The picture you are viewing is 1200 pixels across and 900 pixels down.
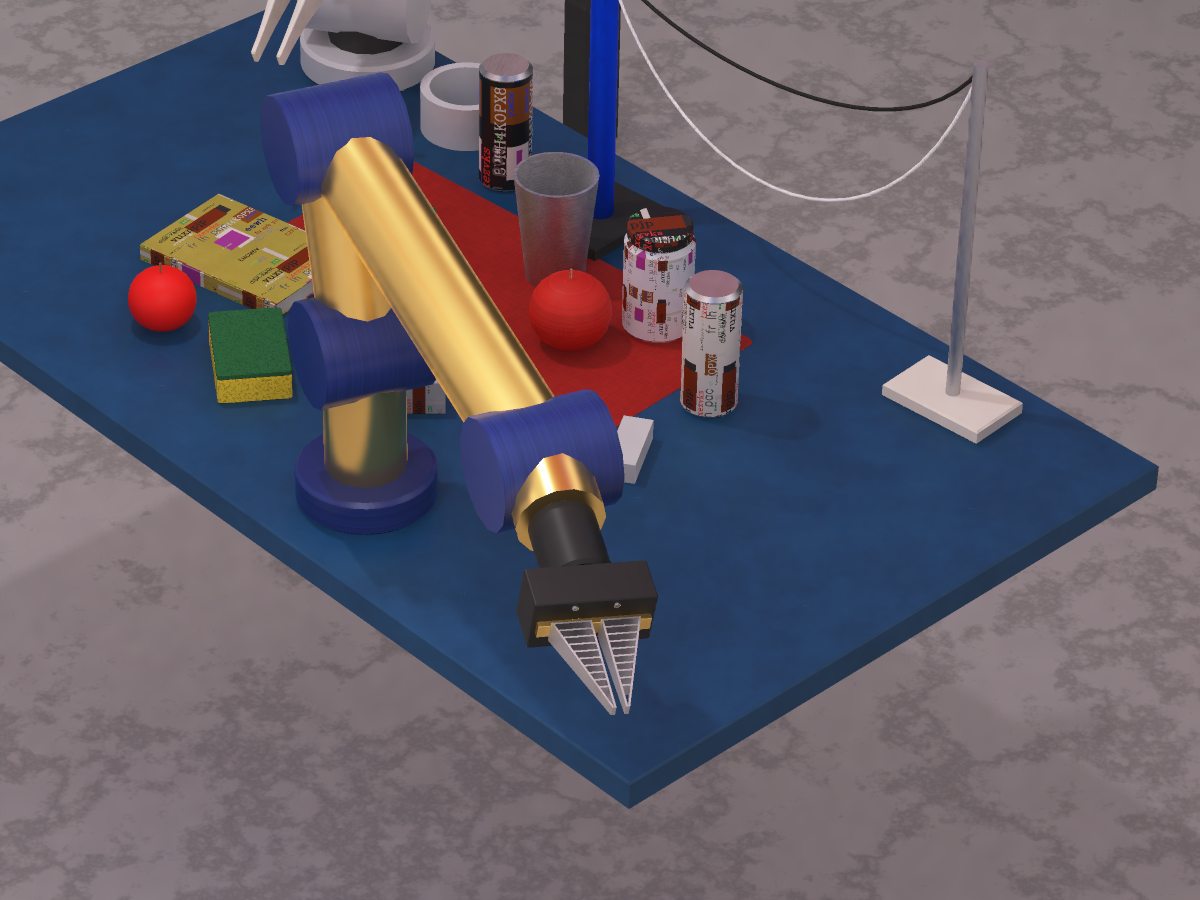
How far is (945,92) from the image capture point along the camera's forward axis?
5.57 meters

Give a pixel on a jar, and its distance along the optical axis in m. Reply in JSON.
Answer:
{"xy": [656, 273], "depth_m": 3.719}

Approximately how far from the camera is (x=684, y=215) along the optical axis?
147.14 inches

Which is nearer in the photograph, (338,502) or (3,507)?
(338,502)

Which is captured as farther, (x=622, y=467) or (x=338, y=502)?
(x=338, y=502)

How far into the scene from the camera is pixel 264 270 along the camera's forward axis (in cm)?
382.9

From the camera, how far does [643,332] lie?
3.76m

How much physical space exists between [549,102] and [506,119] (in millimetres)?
1604

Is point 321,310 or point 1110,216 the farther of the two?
point 1110,216

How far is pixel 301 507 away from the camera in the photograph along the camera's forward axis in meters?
3.54

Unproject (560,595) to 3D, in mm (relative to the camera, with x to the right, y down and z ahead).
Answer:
(-31, 113, 3108)

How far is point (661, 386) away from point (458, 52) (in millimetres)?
1998

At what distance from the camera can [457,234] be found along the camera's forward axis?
3.92 meters

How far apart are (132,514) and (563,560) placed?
168.4 cm

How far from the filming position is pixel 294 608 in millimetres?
4599

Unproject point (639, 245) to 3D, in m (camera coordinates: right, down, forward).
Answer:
(0.037, -0.190, 3.712)

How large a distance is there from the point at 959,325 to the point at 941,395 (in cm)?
8.0

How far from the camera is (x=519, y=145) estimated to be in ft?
12.96

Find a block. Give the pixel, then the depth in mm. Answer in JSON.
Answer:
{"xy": [634, 444], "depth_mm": 3604}
